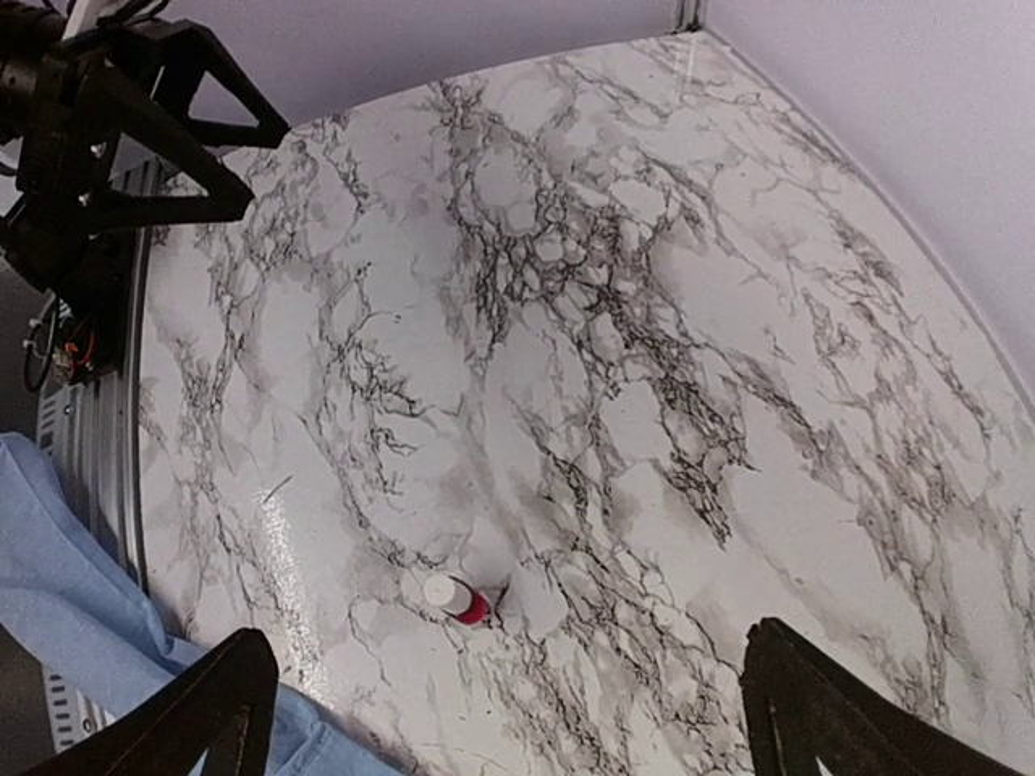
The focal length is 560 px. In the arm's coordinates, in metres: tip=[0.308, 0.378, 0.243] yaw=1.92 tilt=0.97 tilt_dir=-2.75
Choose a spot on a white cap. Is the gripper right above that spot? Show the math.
White cap: pixel (443, 590)
Going straight down, the gripper lands at: (532, 669)
Error right in the picture ≈ -0.044 m
Error up in the picture ≈ 0.040 m
Picture right, in the arm's axes = (cos(yaw), sin(yaw)) = (cos(1.92), sin(1.92)) = (-0.342, 0.940)
Picture up, in the arm's axes = (-sin(yaw), cos(yaw)) = (-0.940, -0.342)
Move = error right × picture right + error up × picture up = -0.044 × (-0.342, 0.940) + 0.040 × (-0.940, -0.342) = (-0.023, -0.055) m
Target = tip + move = (0.308, 0.378) + (-0.023, -0.055) = (0.285, 0.323) m
Distance to move = √((-0.023)² + (-0.055)²) = 0.060 m
Lined up (within 0.02 m)? 0.060 ≥ 0.02, so no
